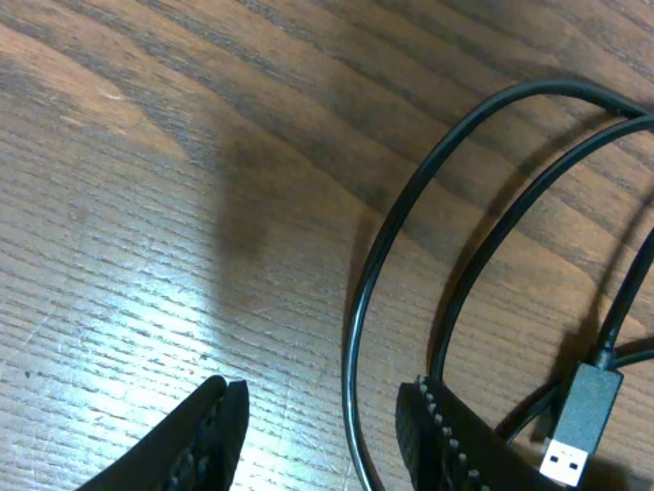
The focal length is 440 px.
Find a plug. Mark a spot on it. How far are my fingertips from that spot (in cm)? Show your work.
Where the fingertips would meet: pixel (320, 403), depth ≈ 9.5 cm
Plug: pixel (596, 386), depth ≈ 13.9 cm
Ahead = object depth - fingertip depth = 13.9 - 9.5 = 4.4 cm
Right of the fingertips ≈ 8.7 cm
Down from the fingertips ≈ 1.1 cm
Total distance = sqrt(ahead^2 + right^2 + down^2) = sqrt(4.4^2 + 8.7^2 + 1.1^2) = 9.8 cm
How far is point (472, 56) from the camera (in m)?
0.130
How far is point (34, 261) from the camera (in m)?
0.124
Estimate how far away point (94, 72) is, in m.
0.119
